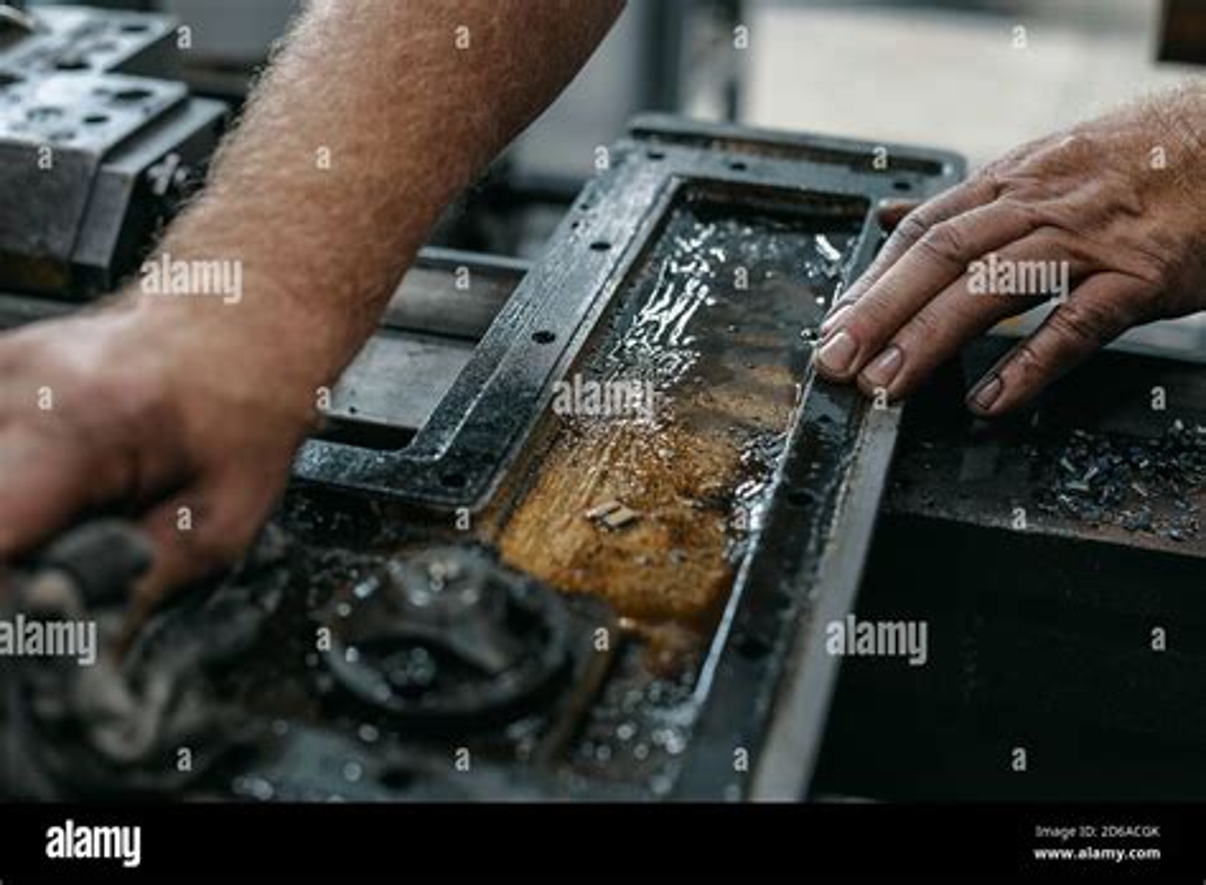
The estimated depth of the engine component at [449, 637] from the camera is 0.85 metres.
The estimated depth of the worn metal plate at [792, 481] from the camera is 0.97 metres.
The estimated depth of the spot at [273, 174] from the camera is 0.97 metres.
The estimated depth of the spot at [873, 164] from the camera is 1.25 metres.
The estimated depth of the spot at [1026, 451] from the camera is 1.06 metres.
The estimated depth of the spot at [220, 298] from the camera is 0.91 metres.
